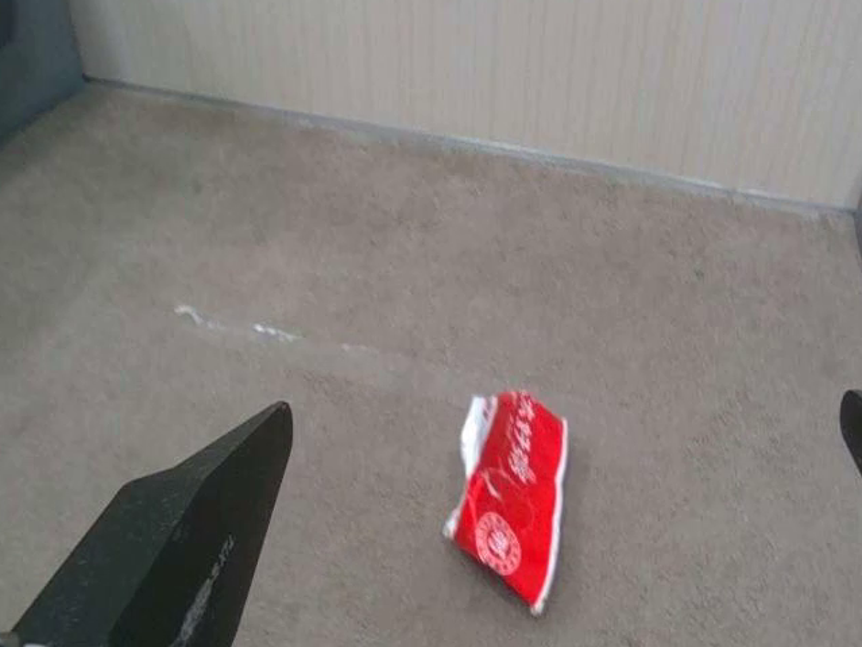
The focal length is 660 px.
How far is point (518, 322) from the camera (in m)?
0.752
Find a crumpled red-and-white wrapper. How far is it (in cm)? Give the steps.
Position in the image: (510, 496)
Endpoints: (496, 575), (528, 394)
Apparent span = sqrt((528 - 496)**2 + (575 - 394)**2) = 184 px
True span ~ 15.1 cm
Distance from the camera = focal length * true span / apparent span = 660 * 15.1 / 184 = 54.2 cm
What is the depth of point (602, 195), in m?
0.941
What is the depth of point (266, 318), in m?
0.718
